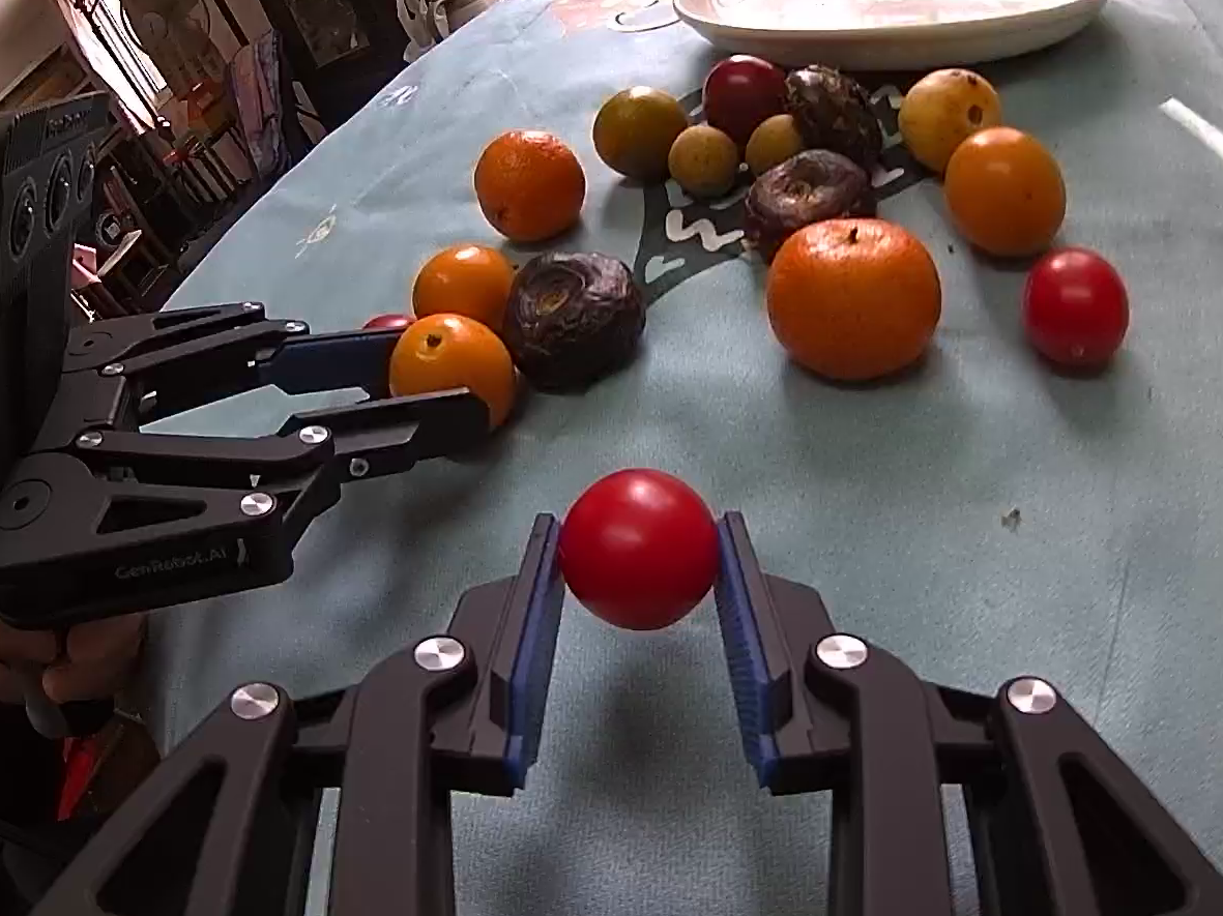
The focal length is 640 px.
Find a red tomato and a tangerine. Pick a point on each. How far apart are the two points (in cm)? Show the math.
Red tomato: pixel (637, 539), depth ~ 10.4 cm
Tangerine: pixel (849, 288), depth ~ 14.0 cm
Offset across the image ~ 6.8 cm
Depth offset = 14.0 - 10.4 = 3.6 cm
Total distance = sqrt(offset across the image**2 + depth offset**2) = sqrt(6.8**2 + 3.6**2) = 7.7 cm
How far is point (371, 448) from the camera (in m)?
0.142
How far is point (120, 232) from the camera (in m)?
2.973
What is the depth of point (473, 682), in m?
0.073
